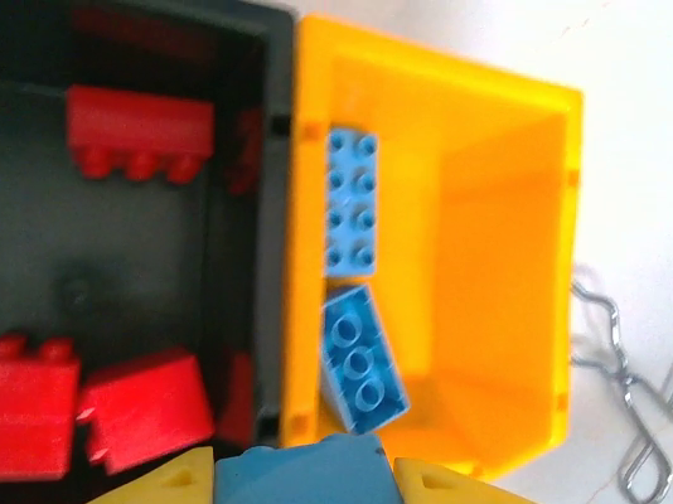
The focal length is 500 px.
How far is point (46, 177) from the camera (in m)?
0.189
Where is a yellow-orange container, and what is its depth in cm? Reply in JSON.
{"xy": [482, 141], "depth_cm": 22.5}
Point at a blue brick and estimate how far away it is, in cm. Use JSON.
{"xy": [361, 384], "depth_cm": 21.8}
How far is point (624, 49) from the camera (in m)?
0.308
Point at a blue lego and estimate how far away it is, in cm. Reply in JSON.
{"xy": [352, 150], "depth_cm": 21.4}
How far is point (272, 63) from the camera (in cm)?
14.3
